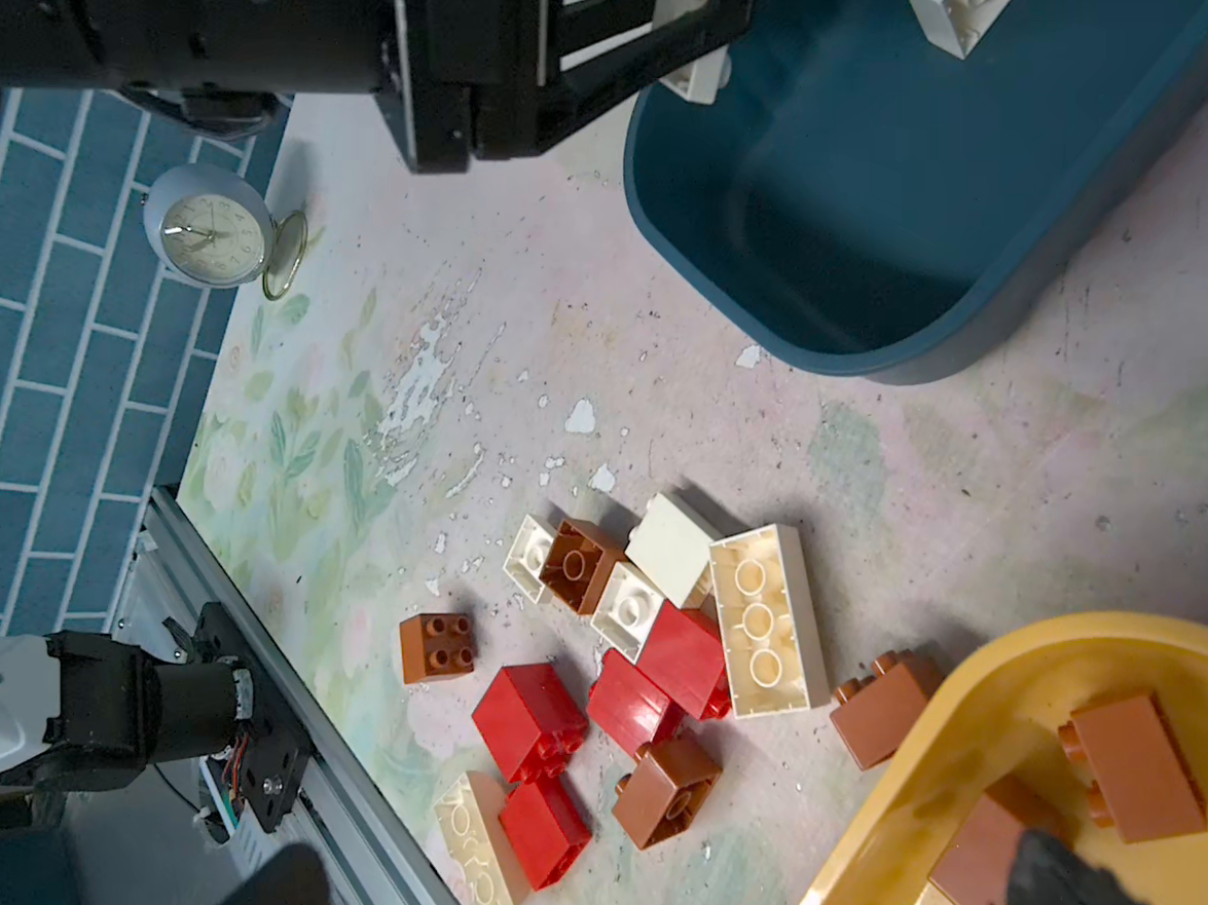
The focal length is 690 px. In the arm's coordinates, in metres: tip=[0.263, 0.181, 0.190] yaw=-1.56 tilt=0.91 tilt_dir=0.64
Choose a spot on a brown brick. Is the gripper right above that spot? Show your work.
Brown brick: pixel (886, 706)
Going straight down, the gripper lands at: (902, 763)
Error right in the picture ≈ -0.015 m
Error up in the picture ≈ 0.011 m
Picture right, in the arm's axes = (cos(yaw), sin(yaw)) = (cos(-1.56), sin(-1.56)) = (0.011, -1.000)
Picture up, in the arm's axes = (-sin(yaw), cos(yaw)) = (1.000, 0.011)
Move = error right × picture right + error up × picture up = -0.015 × (0.011, -1.000) + 0.011 × (1.000, 0.011) = (0.011, 0.015) m
New position = tip + move = (0.263, 0.181) + (0.011, 0.015) = (0.274, 0.196) m
Distance to move = √(0.011² + 0.015²) = 0.019 m
Lined up (within 0.02 m)? 0.019 < 0.02, so yes
